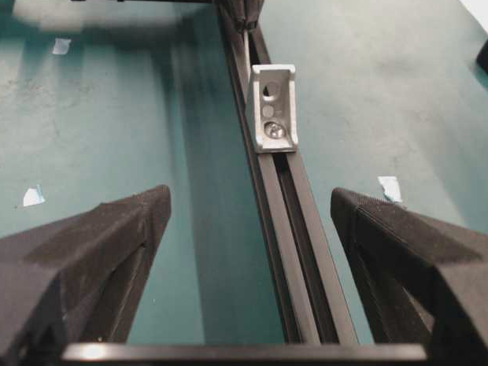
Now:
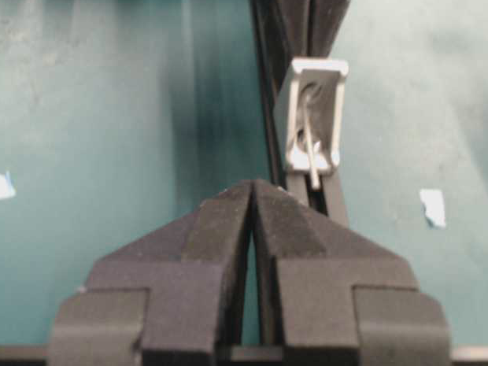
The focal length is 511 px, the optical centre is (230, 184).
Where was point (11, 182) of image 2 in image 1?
[41, 192]
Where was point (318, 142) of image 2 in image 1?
[281, 129]
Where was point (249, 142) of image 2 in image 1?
[233, 150]
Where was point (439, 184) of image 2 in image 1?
[394, 171]
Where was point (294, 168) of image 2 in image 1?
[263, 147]
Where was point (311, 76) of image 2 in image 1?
[268, 77]
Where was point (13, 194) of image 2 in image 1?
[43, 201]
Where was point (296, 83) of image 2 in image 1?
[257, 81]
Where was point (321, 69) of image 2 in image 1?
[274, 69]
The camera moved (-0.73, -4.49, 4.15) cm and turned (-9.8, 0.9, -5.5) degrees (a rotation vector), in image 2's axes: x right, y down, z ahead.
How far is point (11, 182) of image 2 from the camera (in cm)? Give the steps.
Same point in image 1: (41, 192)
Lens distortion: small
Corrected for the turn = (41, 192) rotated by (9.8, -0.9, 5.5) degrees = (33, 85)
Parallax in y = 85 - 182 = -97 px
Pixels from centre = 85 - 184 = -99 px
Depth = (focal length * move down - pixels from centre * move ahead) / parallax = (511 * (-4.49) - (-99) * 4.15) / (-97) = (-2294.39 - (-410.85)) / (-97) = -1883.54 / (-97) = 19.4 cm
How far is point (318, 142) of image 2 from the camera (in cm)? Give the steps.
Same point in image 1: (281, 129)
Lens distortion: small
Corrected for the turn = (281, 129) rotated by (9.8, -0.9, 5.5) degrees = (284, 43)
Parallax in y = 43 - 142 = -99 px
Pixels from centre = 43 - 184 = -141 px
Depth = (focal length * move down - pixels from centre * move ahead) / parallax = (511 * (-4.49) - (-141) * 4.15) / (-99) = (-2294.39 - (-585.15)) / (-99) = -1709.24 / (-99) = 17.3 cm
